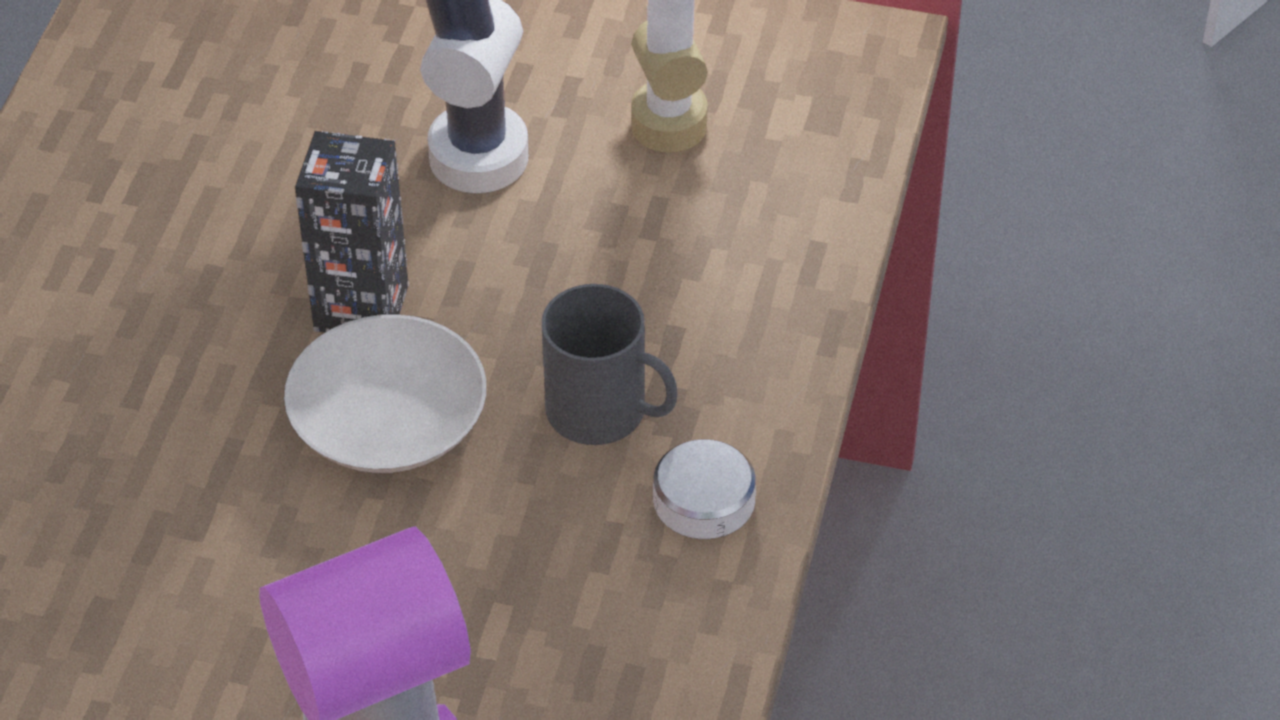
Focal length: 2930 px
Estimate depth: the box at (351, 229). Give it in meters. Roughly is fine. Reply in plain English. Maybe 2.5m.
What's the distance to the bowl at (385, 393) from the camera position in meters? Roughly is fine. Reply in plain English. About 2.5m from the camera.
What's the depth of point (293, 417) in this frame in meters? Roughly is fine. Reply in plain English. The depth is 2.5m.
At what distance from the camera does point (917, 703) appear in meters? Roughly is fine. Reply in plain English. It's roughly 3.2m from the lens.
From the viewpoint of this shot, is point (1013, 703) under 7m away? yes
